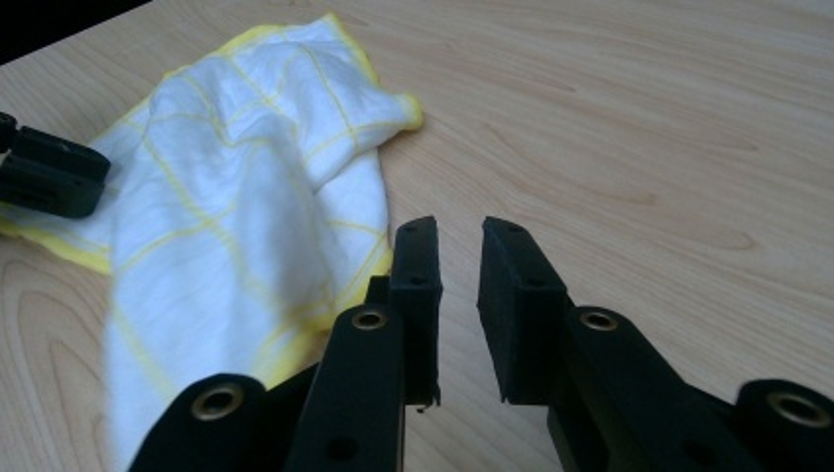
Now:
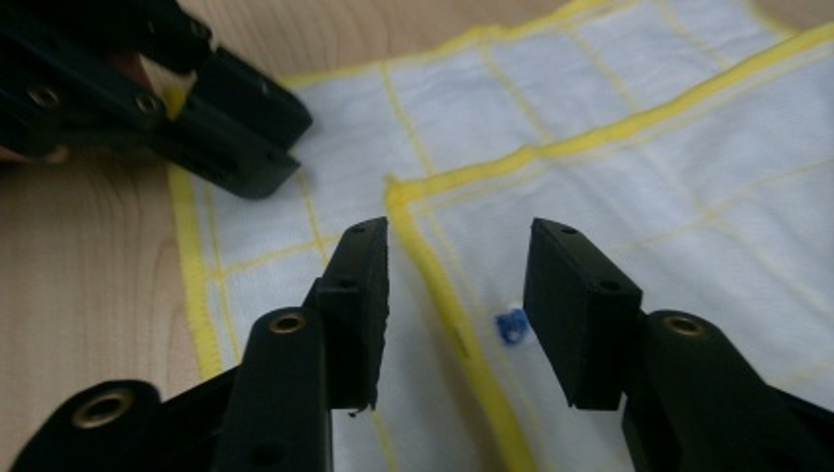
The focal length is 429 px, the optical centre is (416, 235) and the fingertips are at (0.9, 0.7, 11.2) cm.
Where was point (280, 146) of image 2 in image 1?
[85, 177]
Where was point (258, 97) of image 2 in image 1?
[62, 153]
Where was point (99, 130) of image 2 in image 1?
out of view
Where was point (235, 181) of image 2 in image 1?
[57, 204]
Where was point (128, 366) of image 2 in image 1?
out of view
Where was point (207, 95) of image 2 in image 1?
[19, 153]
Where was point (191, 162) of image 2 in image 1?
[19, 196]
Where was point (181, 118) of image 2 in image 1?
[4, 169]
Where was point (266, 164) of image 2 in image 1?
[77, 188]
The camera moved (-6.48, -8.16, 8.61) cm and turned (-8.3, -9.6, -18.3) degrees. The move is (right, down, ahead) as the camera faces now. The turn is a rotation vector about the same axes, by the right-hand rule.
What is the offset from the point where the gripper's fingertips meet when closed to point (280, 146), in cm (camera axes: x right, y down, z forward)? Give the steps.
In image 1: (85, 177)
Lens distortion: small
Without the rotation = (85, 177) rotated by (8.3, 9.6, 18.3) degrees = (216, 36)
Shift in y = 36 - 146 = -110 px
Pixels from centre = 36 - 235 = -199 px
Depth = (focal length × move down - pixels from centre × move ahead) / shift = (429 × (-8.16) - (-199) × 8.61) / (-110) = (-3500.64 - (-1713.39)) / (-110) = -1787.25 / (-110) = 16.2 cm
Right of the camera = (x - centre x) × depth / focal length = (280 - 416) × 16.2 / 429 = -5.1 cm
Down from the camera = (y - centre y) × depth / focal length = (146 - 235) × 16.2 / 429 = -3.4 cm
From the fingertips = (right, down, depth) - fingertips = (-5.1, -3.4, 16.2) - (0.9, 0.7, 11.2) = (-6.0, -4.1, 5.0) cm
Would closing now pinch that exact spot? no
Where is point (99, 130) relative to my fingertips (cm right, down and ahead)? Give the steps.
In image 1: out of view, so can't triangulate
Depth ≈ 12.0 cm
Right of the camera = (x - centre x) × depth / focal length = (99 - 416) × 12.0 / 429 = -8.9 cm
Down from the camera = (y - centre y) × depth / focal length = (130 - 235) × 12.0 / 429 = -2.9 cm
From the fingertips = (right, down, depth) - fingertips = (-8.9, -2.9, 12.0) - (0.9, 0.7, 11.2) = (-9.8, -3.6, 0.8) cm
Would closing now pinch that exact spot? no
